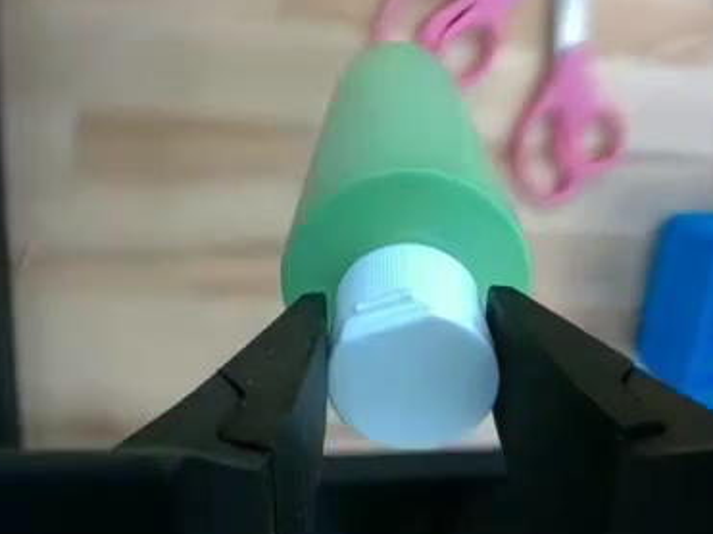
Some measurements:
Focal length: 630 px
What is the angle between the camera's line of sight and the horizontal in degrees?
60°
